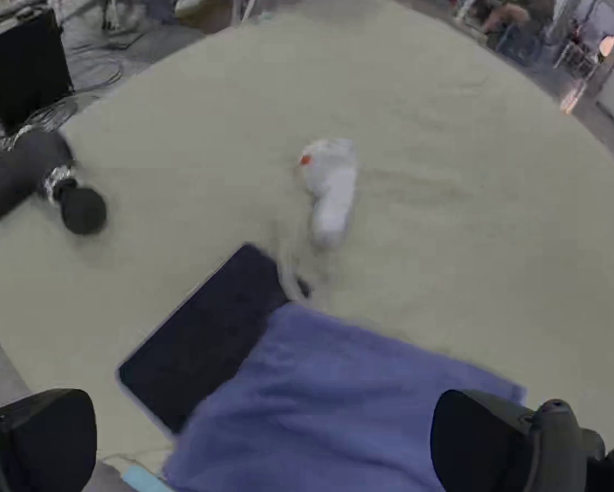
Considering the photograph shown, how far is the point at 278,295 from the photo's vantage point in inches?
10.41

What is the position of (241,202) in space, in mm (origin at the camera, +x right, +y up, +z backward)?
(-65, 43, -305)

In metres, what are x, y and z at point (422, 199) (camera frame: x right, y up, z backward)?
(0.145, 0.056, -0.373)

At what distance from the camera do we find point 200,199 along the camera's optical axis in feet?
0.969

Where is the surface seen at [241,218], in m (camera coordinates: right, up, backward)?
(-0.062, 0.026, -0.295)

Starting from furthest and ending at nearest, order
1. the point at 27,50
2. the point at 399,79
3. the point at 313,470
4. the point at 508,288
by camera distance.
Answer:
the point at 27,50 → the point at 399,79 → the point at 508,288 → the point at 313,470

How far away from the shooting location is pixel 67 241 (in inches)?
9.36

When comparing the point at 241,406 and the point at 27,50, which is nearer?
the point at 241,406

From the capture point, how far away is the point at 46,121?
0.882 meters

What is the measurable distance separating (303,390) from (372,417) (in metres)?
0.060

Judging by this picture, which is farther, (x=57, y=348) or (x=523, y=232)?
(x=523, y=232)

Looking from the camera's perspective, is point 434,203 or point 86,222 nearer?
point 86,222

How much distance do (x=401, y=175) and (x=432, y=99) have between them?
262mm

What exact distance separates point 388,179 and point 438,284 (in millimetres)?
141

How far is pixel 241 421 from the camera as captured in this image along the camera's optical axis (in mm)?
200

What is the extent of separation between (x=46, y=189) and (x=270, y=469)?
1.032 feet

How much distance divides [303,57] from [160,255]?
0.446 m

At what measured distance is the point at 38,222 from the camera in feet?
0.779

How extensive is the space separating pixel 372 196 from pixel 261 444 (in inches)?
10.82

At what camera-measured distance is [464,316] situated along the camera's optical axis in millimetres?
304

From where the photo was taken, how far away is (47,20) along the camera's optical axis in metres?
0.682

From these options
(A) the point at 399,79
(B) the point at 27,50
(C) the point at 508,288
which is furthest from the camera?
(B) the point at 27,50

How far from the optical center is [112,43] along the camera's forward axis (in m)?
1.275
